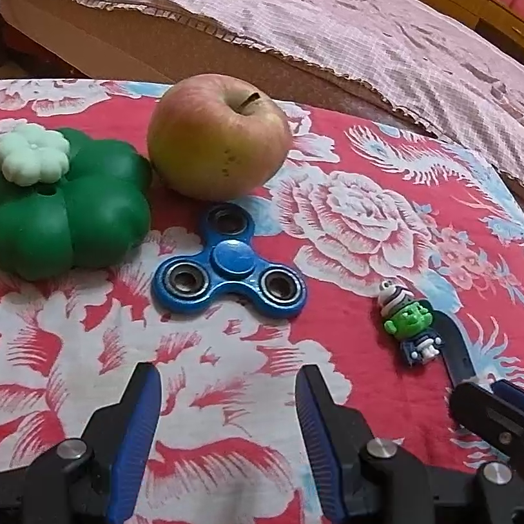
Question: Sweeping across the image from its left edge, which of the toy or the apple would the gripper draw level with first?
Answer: the toy

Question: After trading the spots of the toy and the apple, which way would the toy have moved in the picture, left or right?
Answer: right

